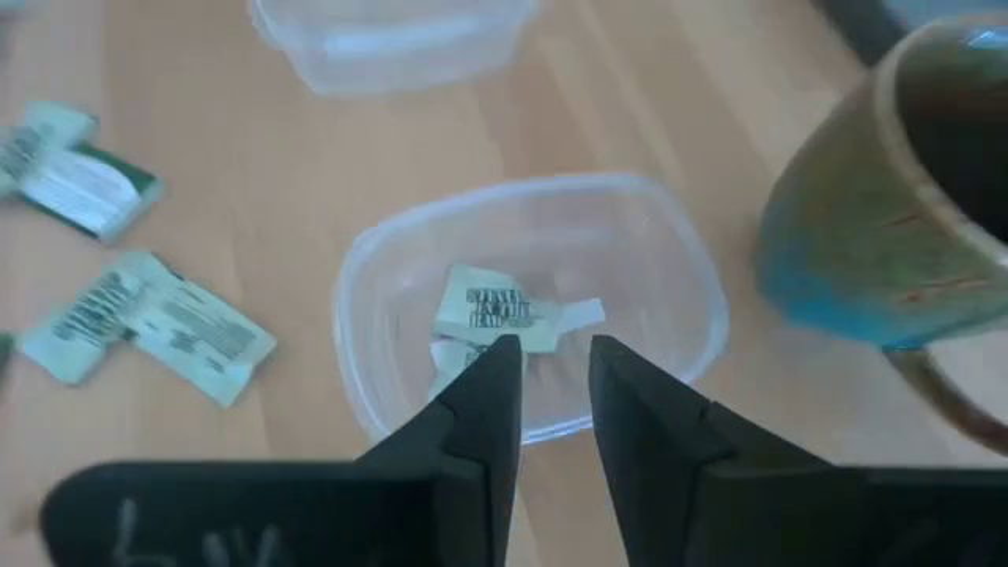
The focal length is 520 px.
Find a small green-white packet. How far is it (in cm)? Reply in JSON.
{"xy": [96, 191], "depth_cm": 24.8}
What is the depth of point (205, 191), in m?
0.254
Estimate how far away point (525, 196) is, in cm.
26.6
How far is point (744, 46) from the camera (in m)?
0.321
